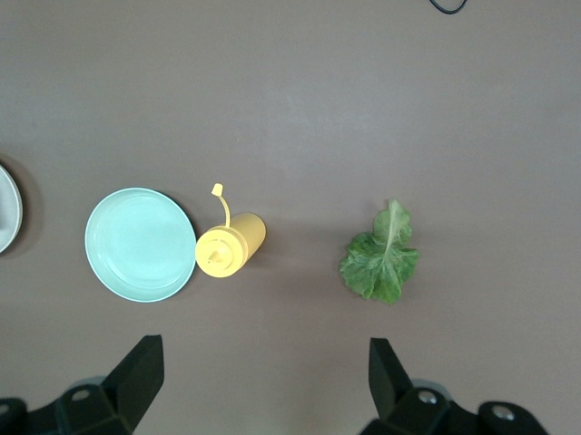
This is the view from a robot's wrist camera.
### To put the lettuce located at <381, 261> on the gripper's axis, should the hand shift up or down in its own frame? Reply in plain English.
To aim directly at the lettuce located at <381, 261>, the end effector must shift, in its own frame, down.

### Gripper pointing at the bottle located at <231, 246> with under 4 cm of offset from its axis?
No

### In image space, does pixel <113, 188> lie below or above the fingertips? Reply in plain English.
Pixel <113, 188> appears above the fingertips in the frame.

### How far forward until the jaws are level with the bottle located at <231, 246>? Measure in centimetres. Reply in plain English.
Depth-wise, along the approach, the bottle located at <231, 246> lies in front of the fingers by 26.7 cm.

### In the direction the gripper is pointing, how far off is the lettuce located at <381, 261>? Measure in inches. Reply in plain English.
To be level with the lettuce located at <381, 261>, the gripper must still advance 15.5 in.

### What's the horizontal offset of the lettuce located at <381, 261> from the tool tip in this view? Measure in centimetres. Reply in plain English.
The arm's lateral step to align the jaws with the lettuce located at <381, 261> is 15.7 cm to the right.

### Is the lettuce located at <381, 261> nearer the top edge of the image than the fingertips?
Yes.

